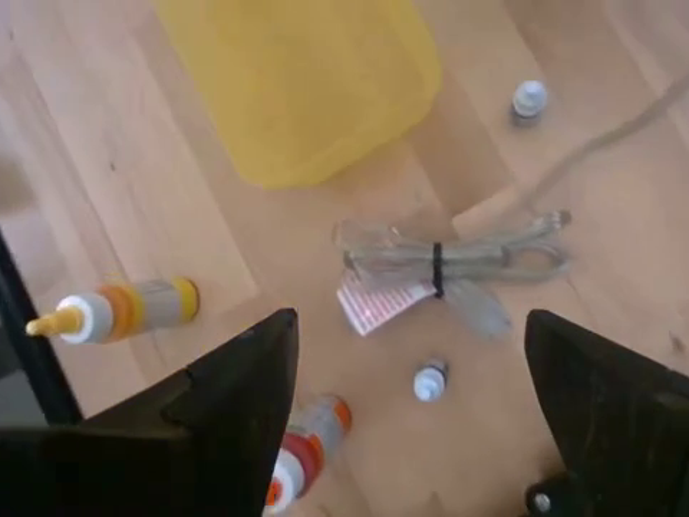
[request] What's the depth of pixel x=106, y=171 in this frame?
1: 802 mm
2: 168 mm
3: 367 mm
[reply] 3
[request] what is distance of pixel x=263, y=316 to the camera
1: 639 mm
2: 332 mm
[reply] 2
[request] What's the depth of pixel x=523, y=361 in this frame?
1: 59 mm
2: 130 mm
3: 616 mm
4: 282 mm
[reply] 4
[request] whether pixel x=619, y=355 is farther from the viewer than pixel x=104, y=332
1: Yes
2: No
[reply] 2
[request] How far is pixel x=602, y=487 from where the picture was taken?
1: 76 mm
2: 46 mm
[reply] 1
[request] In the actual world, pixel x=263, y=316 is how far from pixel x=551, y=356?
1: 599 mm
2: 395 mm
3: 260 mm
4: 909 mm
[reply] 3
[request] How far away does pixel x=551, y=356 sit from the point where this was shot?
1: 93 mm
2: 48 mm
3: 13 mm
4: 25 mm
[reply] 1
